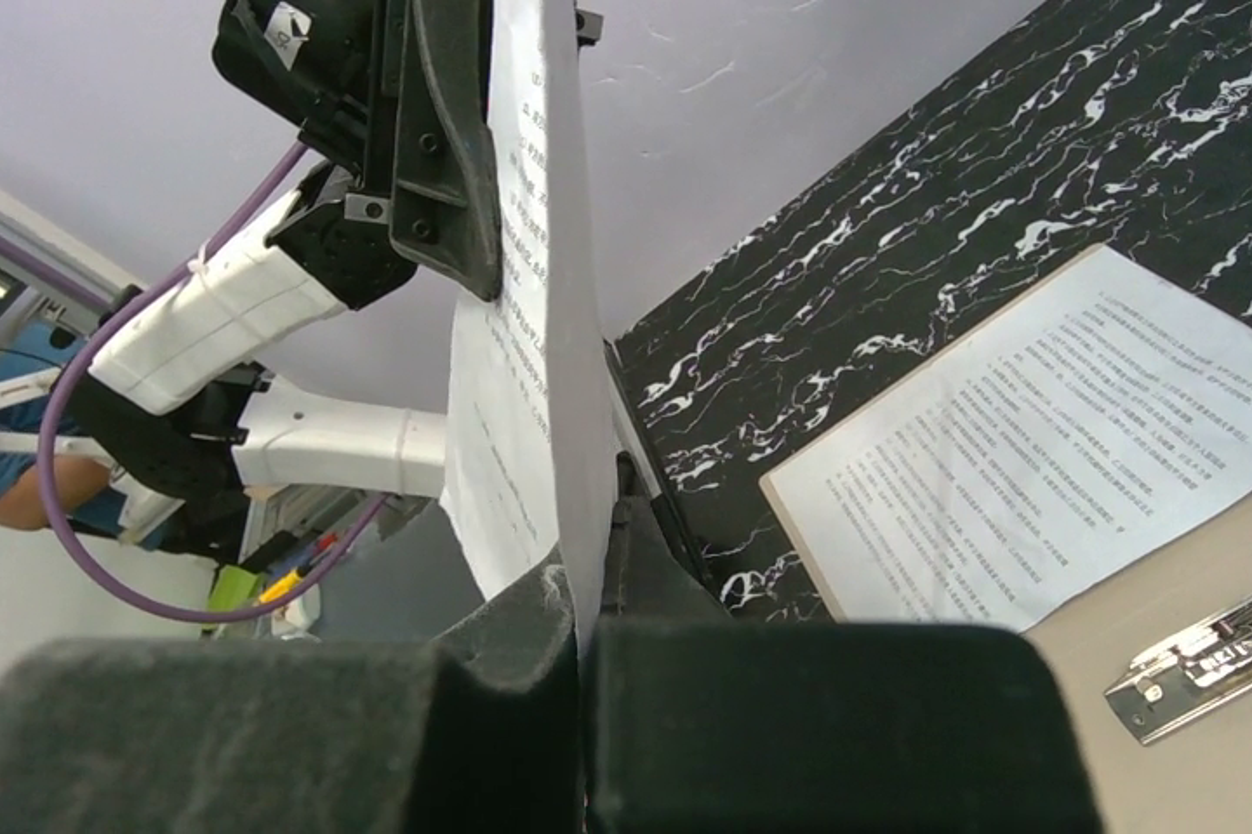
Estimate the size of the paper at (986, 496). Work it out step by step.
Actual size ≈ 30.2 cm
Edge pixels: (831, 604), (1239, 323)
Size in the image = √((1239 − 831)² + (604 − 323)²) = 495 px
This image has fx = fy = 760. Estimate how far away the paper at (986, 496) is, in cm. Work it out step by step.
Depth = focal length × actual size / size in the image = 760 × 30.2 / 495 = 46.4 cm
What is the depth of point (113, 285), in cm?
67.1
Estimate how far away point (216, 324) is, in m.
0.429
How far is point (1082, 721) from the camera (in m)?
0.384
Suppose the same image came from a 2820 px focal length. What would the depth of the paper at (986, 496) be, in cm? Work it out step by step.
Depth = focal length × actual size / size in the image = 2820 × 30.2 / 495 = 172.0 cm
